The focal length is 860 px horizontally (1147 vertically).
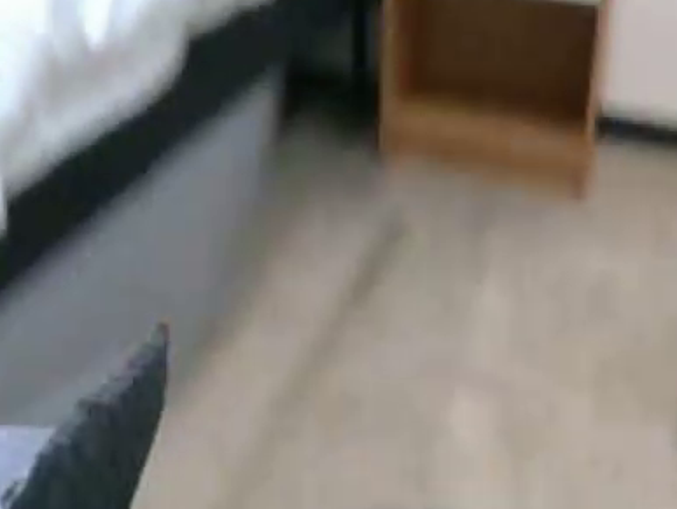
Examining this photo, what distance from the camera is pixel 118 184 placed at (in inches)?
37.02

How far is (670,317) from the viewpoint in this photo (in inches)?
48.08

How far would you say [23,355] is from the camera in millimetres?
794

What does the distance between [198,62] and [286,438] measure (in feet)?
1.20

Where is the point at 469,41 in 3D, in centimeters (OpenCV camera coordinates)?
(28.4, -33.8, 185.0)

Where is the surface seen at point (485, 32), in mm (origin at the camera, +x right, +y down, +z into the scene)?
(315, -350, 1835)

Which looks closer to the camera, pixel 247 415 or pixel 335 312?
pixel 247 415

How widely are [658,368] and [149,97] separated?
0.69m

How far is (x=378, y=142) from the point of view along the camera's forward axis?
1659 mm

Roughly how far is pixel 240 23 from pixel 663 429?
68.1 centimetres

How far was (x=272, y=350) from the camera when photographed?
111.5cm

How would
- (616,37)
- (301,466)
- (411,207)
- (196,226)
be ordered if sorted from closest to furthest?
(301,466)
(196,226)
(411,207)
(616,37)

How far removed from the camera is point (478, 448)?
37.85 inches

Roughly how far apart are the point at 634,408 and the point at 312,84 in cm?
113.9

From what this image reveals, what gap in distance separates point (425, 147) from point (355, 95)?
34.9 cm

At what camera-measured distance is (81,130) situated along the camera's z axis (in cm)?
80.3

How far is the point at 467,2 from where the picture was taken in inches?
71.92

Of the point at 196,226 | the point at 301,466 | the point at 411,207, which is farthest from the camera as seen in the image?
the point at 411,207

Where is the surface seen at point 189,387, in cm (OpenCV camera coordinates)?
(-17.6, 12.1, 104.5)

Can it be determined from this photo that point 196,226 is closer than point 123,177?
No

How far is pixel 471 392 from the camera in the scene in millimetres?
1052

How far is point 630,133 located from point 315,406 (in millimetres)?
1068
